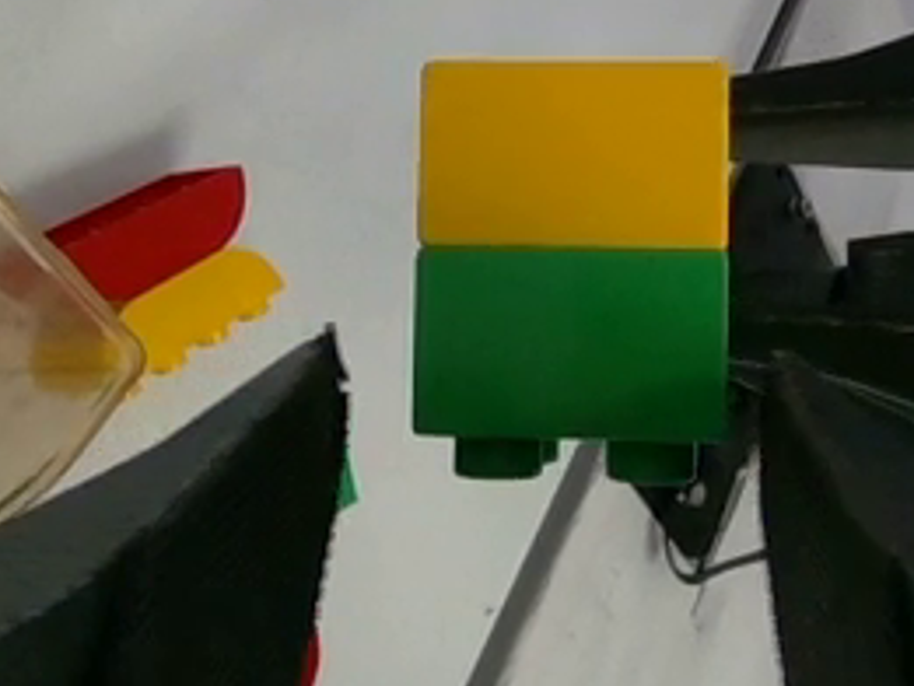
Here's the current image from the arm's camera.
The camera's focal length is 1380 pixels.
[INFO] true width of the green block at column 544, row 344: 0.7 in
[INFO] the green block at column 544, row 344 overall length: 1.2 in
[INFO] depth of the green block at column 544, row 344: 5.4 in
